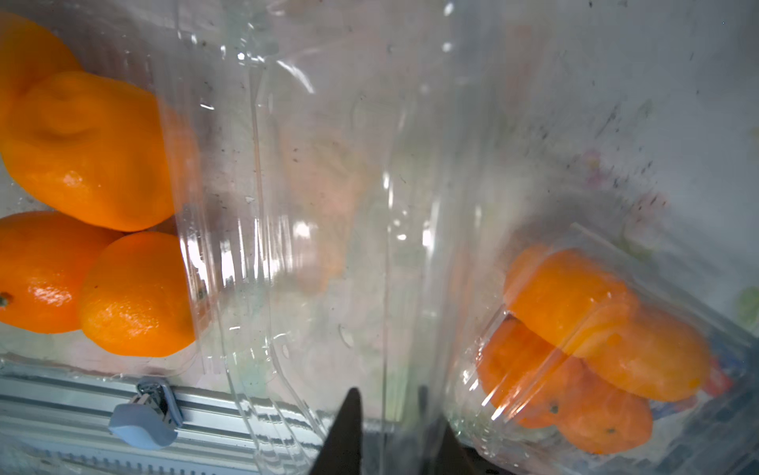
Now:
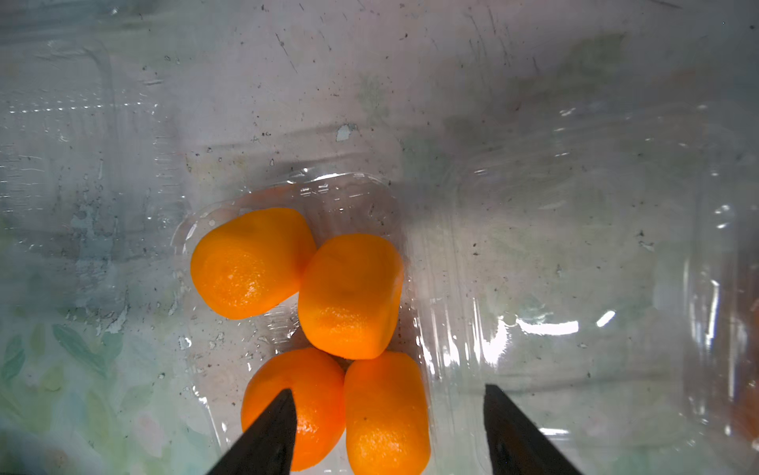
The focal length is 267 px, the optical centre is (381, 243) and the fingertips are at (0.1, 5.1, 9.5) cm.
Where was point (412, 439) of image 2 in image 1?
[151, 315]
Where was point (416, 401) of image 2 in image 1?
[168, 282]
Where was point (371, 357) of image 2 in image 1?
[118, 228]
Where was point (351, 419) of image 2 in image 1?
[85, 286]
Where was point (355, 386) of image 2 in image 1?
[102, 256]
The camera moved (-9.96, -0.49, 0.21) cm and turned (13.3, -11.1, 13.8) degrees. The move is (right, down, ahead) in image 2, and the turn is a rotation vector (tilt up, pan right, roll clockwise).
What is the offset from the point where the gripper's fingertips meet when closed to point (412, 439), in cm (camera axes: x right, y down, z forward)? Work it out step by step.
Same point in image 1: (151, 315)
Lens distortion: small
With the camera's turn undone = (151, 315) rotated by (-13.3, 11.1, -13.8) degrees = (239, 420)
Shift in x = 239 - 412 = -173 px
Pixels from centre = 239 - 381 = -142 px
Depth = (focal length * move right - pixels from centre * move ahead) / shift = (267 * (-9.96) - (-142) * 0.21) / (-173) = (-2659.32 - (-29.82)) / (-173) = -2629.5 / (-173) = 15.2 cm
Right of the camera ~ 1.7 cm
Down from the camera ~ 10.4 cm
Offset = (right, down, depth) - fingertips = (1.7, 10.4, 15.2) - (0.1, 5.1, 9.5) = (1.6, 5.3, 5.7) cm
If I closed now, would that point be between the fingertips? no
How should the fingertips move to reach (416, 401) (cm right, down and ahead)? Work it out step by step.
Same point in image 1: (168, 282)
Lens distortion: small
With the camera's turn undone = (168, 282) rotated by (-13.3, 11.1, -13.8) degrees = (250, 382)
Shift in x = 250 - 416 = -166 px
Pixels from centre = 250 - 381 = -131 px
Depth = (focal length * move right - pixels from centre * move ahead) / shift = (267 * (-9.96) - (-131) * 0.21) / (-166) = (-2659.32 - (-27.51)) / (-166) = -2631.81 / (-166) = 15.9 cm
Right of the camera ~ 2.1 cm
Down from the camera ~ 8.8 cm
Offset = (right, down, depth) - fingertips = (2.1, 8.8, 15.9) - (0.1, 5.1, 9.5) = (2.0, 3.7, 6.4) cm
If I closed now, would that point be between the fingertips? no
